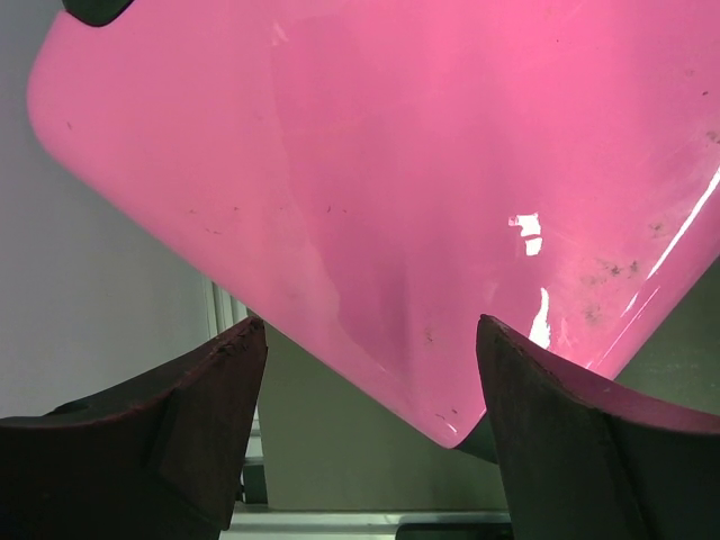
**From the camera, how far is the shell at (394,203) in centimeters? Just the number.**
21.9

